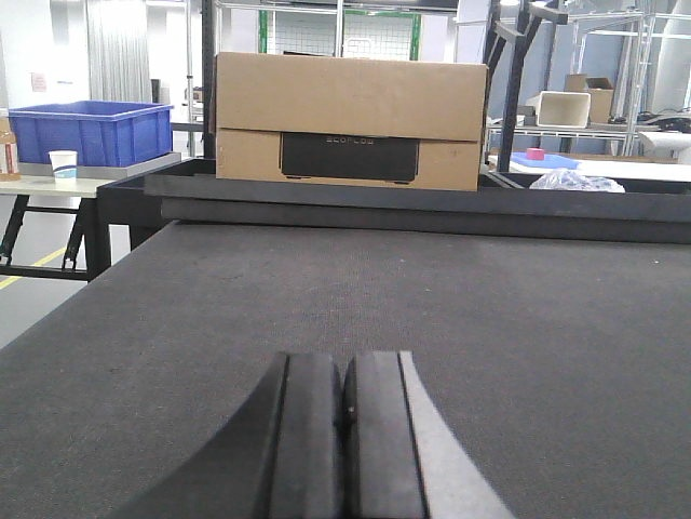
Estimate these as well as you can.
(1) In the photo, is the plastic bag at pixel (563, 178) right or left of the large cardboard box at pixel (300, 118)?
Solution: right
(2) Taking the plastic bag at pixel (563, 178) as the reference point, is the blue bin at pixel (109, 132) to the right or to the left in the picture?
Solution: left
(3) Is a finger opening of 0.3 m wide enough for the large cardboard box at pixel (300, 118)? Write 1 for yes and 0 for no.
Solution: 1
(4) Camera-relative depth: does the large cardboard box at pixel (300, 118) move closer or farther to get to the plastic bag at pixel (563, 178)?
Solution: farther
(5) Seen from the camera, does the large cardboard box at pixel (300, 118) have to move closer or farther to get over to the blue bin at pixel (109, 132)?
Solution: farther
